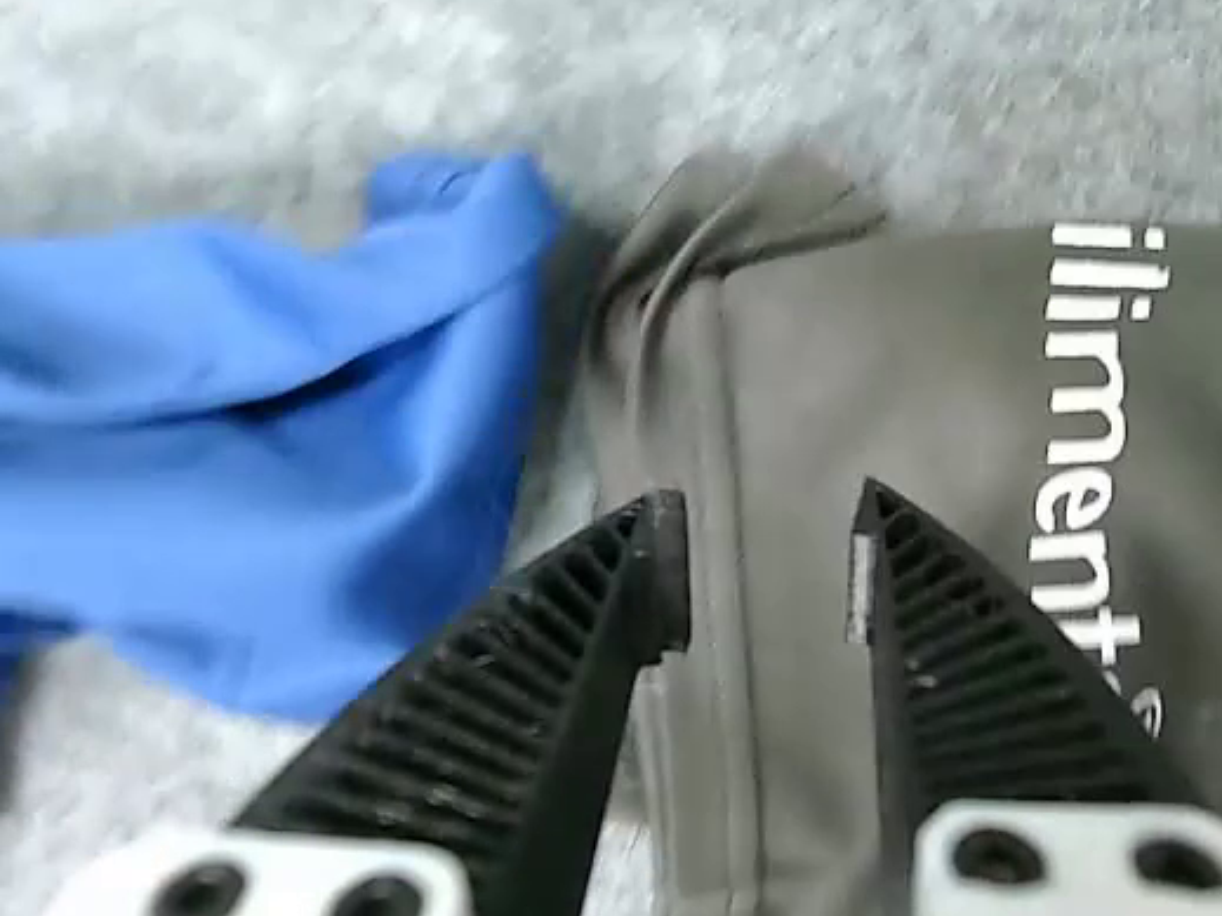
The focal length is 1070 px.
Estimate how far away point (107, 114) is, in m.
0.175
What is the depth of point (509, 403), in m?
0.156
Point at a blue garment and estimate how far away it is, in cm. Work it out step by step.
Position in the image: (264, 436)
Edges: (279, 241), (279, 714)
Apparent size = 714 - 241 = 473 px
Real size ≈ 7.5 cm
Depth = focal length × real size / apparent size = 1070 × 7.5 / 473 = 17.0 cm
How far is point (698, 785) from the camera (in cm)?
19.5
